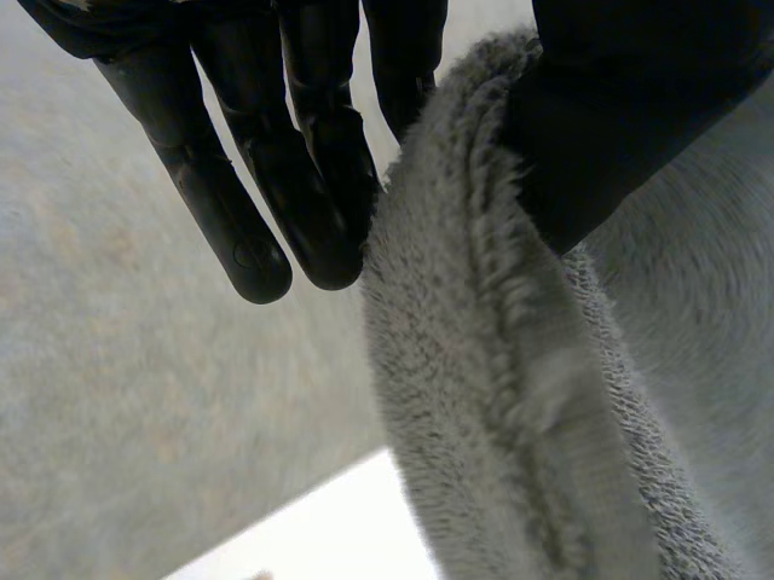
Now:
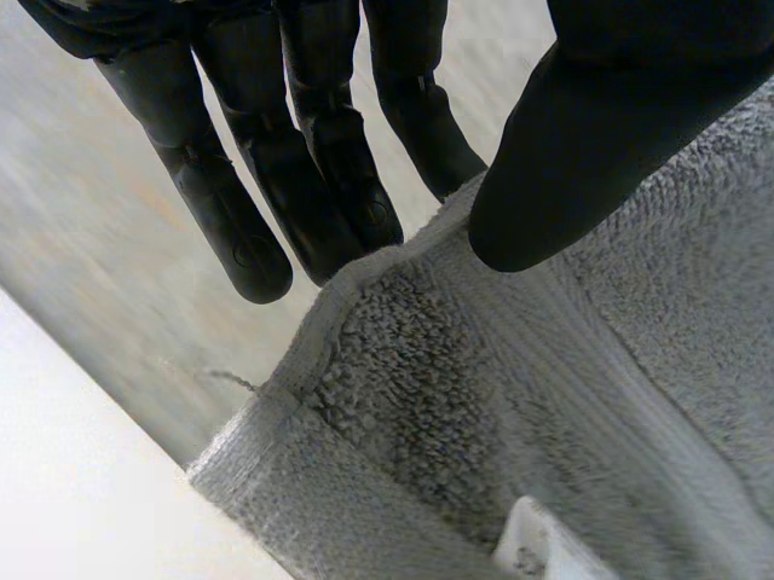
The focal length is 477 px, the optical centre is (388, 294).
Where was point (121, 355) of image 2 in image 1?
out of view
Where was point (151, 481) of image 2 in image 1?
out of view
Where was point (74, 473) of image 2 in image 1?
out of view
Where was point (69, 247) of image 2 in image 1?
out of view
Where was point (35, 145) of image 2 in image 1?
out of view
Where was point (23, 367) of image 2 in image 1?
out of view
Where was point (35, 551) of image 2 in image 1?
out of view
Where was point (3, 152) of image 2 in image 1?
out of view
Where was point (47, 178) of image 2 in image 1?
out of view
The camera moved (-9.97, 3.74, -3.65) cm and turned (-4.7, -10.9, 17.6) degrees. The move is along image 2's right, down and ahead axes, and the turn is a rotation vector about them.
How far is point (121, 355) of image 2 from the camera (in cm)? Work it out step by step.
In image 1: out of view, so can't triangulate
Depth by eye ≈ 64.0 cm
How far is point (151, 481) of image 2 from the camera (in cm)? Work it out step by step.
In image 1: out of view, so can't triangulate
Depth by eye ≈ 57.9 cm
